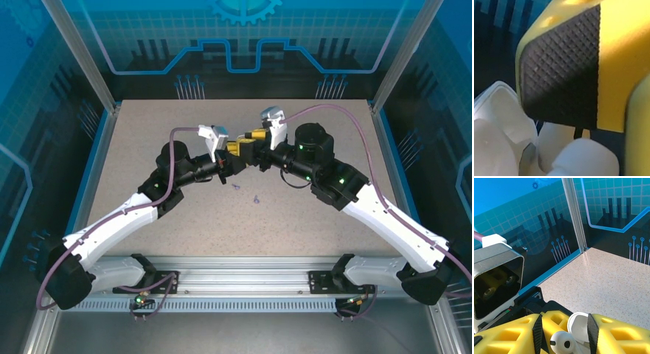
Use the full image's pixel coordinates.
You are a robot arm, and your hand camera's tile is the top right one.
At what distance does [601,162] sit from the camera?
0.070 meters

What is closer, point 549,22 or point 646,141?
point 646,141

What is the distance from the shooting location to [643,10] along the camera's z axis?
0.262 feet

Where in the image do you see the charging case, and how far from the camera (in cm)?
[476, 170], 6.1 cm

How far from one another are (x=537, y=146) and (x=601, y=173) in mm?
27

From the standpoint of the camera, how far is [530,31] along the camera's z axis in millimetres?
73

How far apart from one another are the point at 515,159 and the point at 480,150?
0.51 inches

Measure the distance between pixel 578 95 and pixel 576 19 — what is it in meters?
0.017

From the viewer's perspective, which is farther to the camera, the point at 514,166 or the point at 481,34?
the point at 481,34

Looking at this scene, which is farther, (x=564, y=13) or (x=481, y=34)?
(x=481, y=34)

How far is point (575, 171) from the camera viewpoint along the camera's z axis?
6.4cm

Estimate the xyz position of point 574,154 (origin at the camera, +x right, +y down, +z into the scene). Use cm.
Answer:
(0.3, 1.4, 6.9)

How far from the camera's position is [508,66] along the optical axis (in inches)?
31.34

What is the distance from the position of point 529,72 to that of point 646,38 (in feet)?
0.108

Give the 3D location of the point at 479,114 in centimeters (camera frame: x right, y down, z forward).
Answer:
(-1.9, 0.6, 7.4)

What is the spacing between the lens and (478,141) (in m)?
0.068

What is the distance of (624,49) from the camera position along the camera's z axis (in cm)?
7.9

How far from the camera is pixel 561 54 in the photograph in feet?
0.230
